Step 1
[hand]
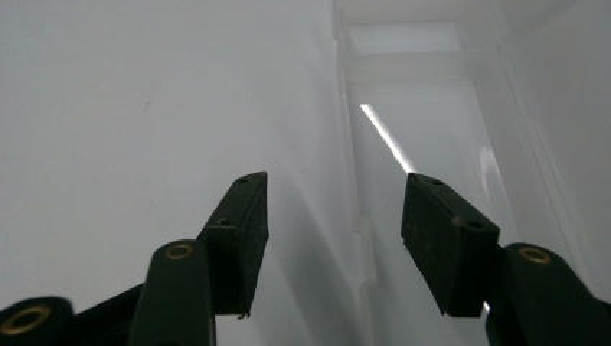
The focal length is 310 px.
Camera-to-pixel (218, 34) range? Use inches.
7 in
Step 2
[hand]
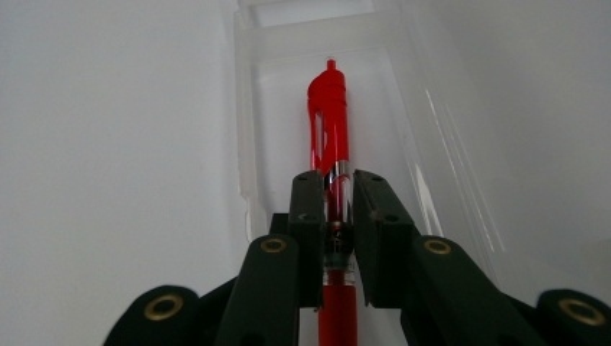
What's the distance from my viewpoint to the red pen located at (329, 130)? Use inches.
4 in
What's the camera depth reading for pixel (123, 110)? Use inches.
6 in
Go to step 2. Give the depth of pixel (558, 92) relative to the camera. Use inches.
5 in
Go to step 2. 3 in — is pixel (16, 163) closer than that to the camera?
no
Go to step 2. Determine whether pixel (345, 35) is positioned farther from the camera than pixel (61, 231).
yes
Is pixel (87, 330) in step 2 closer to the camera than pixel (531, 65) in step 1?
yes
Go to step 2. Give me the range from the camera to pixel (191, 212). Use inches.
5 in
